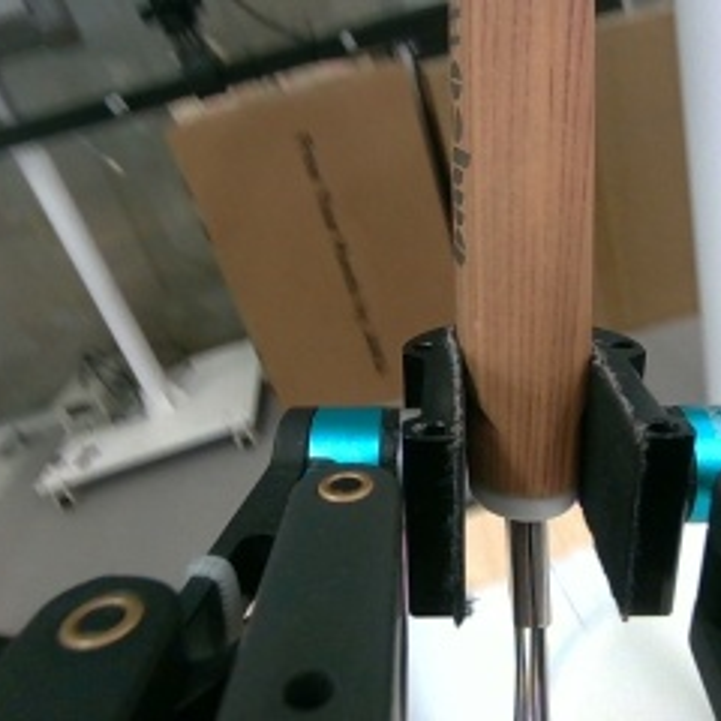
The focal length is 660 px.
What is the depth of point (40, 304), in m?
2.396
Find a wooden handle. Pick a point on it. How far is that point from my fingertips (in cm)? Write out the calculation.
Where the fingertips would meet: at (503, 397), depth ≈ 11.2 cm
Wooden handle: at (518, 37), depth ≈ 8.2 cm
Ahead = object depth - fingertip depth = 8.2 - 11.2 = -3.0 cm
Right of the fingertips ≈ 0.0 cm
Down from the fingertips ≈ -4.7 cm
Straight-line distance = √(ahead² + right² + down²) = √((-3.0)² + 0.0² + (-4.7)²) = 5.6 cm
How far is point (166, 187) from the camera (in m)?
2.290
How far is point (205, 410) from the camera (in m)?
2.097
